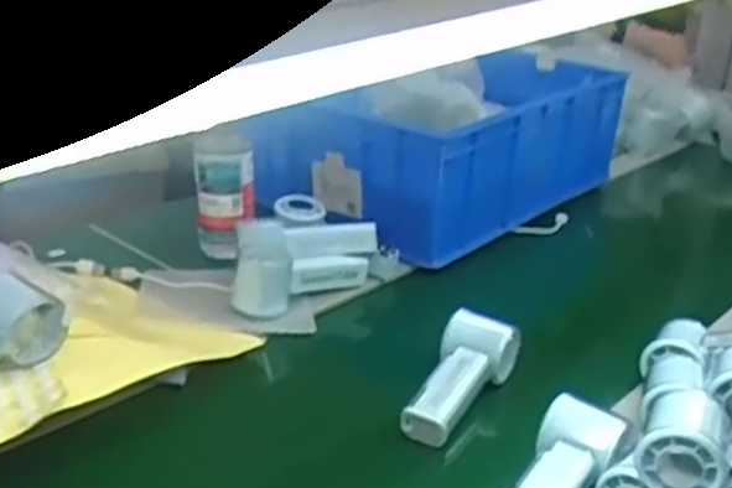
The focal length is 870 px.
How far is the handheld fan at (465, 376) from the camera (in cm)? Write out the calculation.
Edges: (494, 319), (428, 446)
Real span ≈ 12.4 cm
Span in the image = √((494 - 428)² + (446 - 319)²) = 143 px
Distance = focal length · real span / span in the image = 870 · 12.4 / 143 = 75.4 cm
